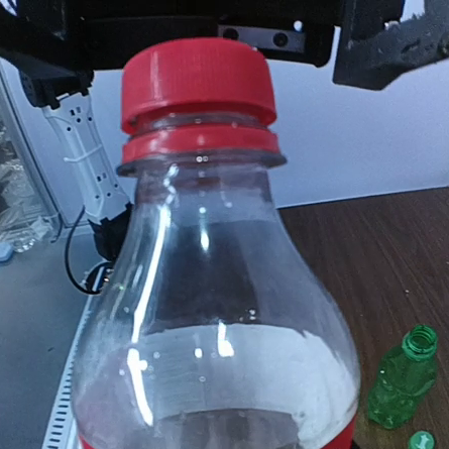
gripper left or right of the green cap seen at (x=422, y=443)? Left.
if the gripper shifts left, is it moving toward the bottle seen at (x=407, y=377)? No.
For a robot that picked up the red cap seen at (x=196, y=76), which way would it carry it to reach the bottle seen at (x=407, y=377), left or right in the frame? Right.
To reach where the red cap seen at (x=196, y=76) sits, must the green cap seen at (x=422, y=443) move closer to the camera or farther from the camera? Closer.
For reaching the red cap seen at (x=196, y=76), does the bottle seen at (x=407, y=377) go up or down in the picture? Up.
does moving the red cap seen at (x=196, y=76) to the bottle seen at (x=407, y=377) mean bringing it closer to the camera or farther from the camera? Farther.
